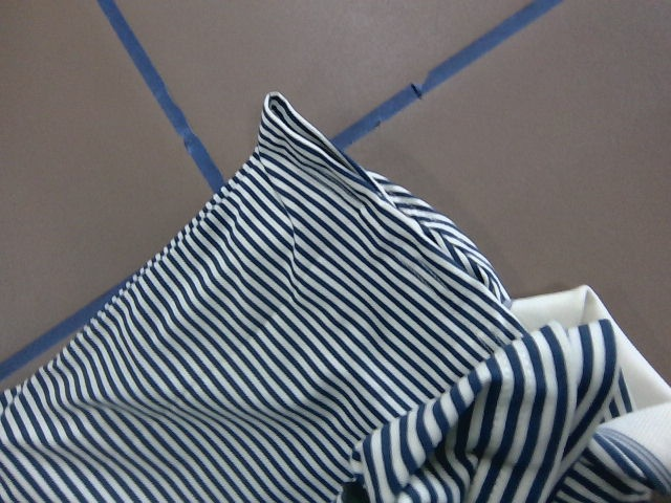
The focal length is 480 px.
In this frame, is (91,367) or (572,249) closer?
(572,249)

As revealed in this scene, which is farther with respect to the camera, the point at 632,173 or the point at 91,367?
the point at 91,367

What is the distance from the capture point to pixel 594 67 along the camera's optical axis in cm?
26.2

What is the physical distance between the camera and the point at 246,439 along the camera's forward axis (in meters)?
0.26

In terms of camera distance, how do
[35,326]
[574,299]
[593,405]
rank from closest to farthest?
[593,405] < [574,299] < [35,326]

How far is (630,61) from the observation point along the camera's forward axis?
259mm

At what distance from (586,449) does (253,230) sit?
184 millimetres

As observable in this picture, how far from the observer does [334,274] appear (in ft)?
0.84

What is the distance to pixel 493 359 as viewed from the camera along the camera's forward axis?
18.5 centimetres

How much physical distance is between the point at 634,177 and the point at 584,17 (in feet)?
0.31

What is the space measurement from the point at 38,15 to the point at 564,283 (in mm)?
378

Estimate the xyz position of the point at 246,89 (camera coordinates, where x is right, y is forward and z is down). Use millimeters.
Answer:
(-55, 296, -98)

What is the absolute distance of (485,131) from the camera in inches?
10.50

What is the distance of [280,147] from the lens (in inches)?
10.70

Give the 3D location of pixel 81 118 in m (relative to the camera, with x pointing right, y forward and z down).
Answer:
(-0.165, 0.313, -0.085)

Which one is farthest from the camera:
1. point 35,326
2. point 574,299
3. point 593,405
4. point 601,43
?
point 35,326

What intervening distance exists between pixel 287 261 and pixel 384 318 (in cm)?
5.9

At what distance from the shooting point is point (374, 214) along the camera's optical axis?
0.25 m

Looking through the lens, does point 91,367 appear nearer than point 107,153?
Yes

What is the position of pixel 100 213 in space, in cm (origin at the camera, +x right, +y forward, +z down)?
(-14.6, 30.0, -2.3)

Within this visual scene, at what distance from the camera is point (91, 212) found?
0.987ft

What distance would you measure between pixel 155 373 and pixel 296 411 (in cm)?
8.1

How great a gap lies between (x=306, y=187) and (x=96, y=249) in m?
0.14
